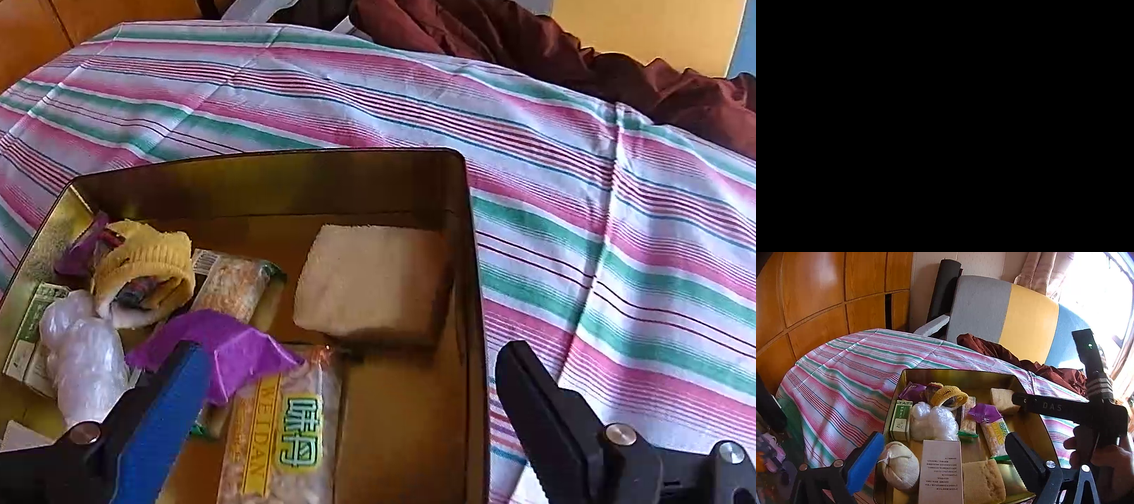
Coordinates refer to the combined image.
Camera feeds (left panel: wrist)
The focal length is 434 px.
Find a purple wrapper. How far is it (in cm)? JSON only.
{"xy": [219, 345], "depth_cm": 16.1}
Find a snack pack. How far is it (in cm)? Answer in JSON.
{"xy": [284, 458], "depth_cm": 16.1}
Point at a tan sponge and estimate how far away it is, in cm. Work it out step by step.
Location: (372, 283)
Endpoints: (298, 278), (448, 293)
Span in the image = √((448 - 298)² + (293 - 278)²) = 151 px
True span ≈ 7.2 cm
Depth = focal length × true span / span in the image = 434 × 7.2 / 151 = 20.7 cm
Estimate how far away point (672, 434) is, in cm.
15.2
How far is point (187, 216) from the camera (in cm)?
28.9
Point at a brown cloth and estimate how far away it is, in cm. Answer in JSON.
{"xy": [606, 57], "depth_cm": 32.8}
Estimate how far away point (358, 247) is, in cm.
21.4
